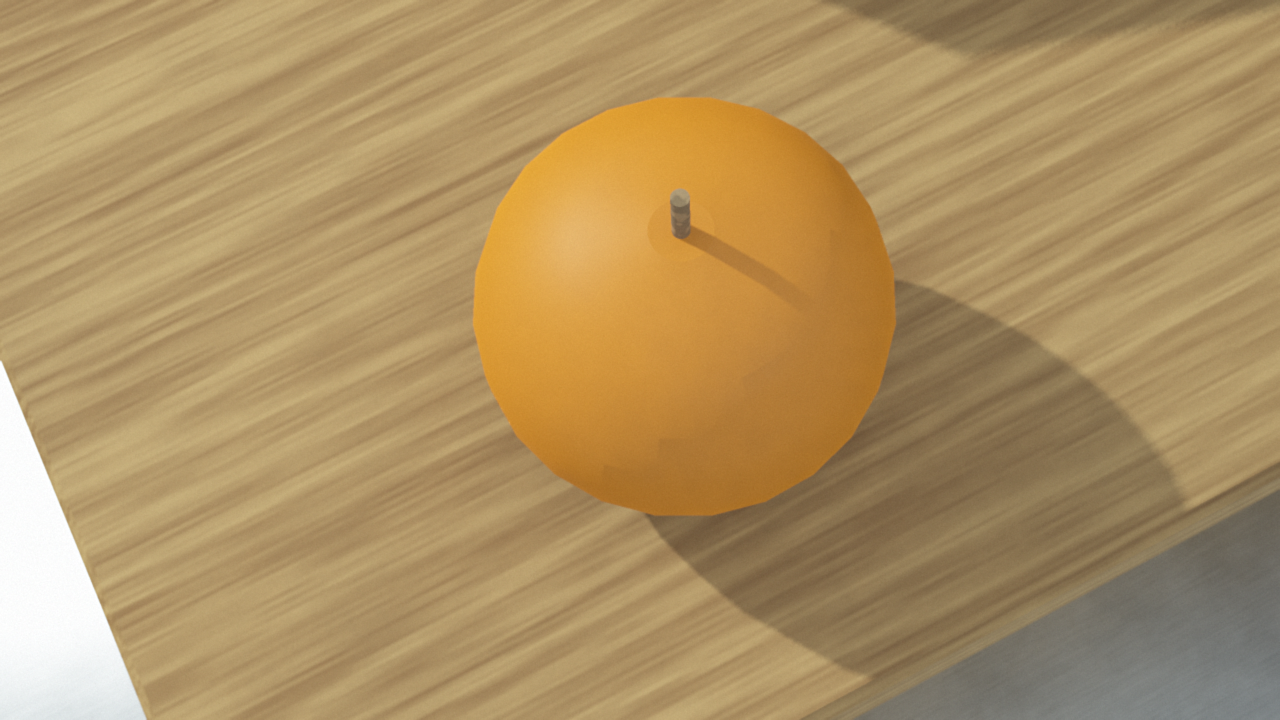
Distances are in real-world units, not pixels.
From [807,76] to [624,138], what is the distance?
0.071 m

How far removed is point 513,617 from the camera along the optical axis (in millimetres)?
256

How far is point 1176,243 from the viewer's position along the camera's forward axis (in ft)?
0.892

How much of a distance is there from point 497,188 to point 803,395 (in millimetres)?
84

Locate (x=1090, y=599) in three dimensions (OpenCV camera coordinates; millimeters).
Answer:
(268, 142, 978)

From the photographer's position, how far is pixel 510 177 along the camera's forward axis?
28.0 centimetres

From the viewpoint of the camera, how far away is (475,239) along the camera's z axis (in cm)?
27.7

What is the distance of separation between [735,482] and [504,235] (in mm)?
46

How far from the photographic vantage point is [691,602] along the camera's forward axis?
0.256m

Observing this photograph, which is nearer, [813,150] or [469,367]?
[813,150]

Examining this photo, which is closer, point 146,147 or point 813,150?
point 813,150

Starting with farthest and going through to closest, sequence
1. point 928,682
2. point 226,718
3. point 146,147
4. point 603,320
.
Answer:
point 928,682, point 146,147, point 226,718, point 603,320

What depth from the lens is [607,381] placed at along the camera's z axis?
0.215 meters

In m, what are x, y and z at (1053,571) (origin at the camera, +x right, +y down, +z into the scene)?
(0.064, 0.033, 0.255)

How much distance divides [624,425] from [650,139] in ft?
0.128

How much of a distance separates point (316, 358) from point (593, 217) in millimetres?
74

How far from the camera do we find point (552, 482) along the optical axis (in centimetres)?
26.3

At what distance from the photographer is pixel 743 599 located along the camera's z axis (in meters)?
0.255

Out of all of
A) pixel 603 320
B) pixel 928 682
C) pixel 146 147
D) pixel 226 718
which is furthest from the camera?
pixel 928 682

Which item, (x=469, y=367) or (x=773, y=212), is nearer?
(x=773, y=212)

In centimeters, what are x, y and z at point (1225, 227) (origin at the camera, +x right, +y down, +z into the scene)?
(9.7, -2.2, 27.3)

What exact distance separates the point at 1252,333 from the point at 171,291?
0.178 meters

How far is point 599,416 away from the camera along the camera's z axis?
8.57 inches
